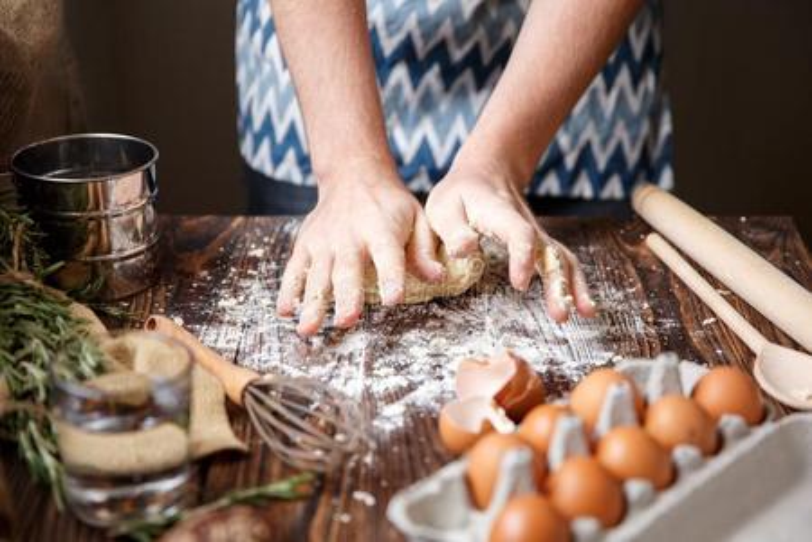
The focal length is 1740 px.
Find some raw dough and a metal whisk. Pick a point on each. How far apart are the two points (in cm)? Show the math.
Raw dough: pixel (428, 289), depth ≈ 137.5 cm
Metal whisk: pixel (284, 407), depth ≈ 119.7 cm
Difference across the image ≈ 12.8 cm
Depth difference = 137.5 − 119.7 = 17.8 cm
Distance = √(difference across the image² + depth difference²) = √(12.8² + 17.8²) = 21.9 cm
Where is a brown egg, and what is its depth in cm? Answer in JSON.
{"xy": [491, 465], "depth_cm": 103.2}
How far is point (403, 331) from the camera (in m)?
1.334
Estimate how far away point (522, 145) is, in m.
1.498
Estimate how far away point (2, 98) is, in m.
1.526
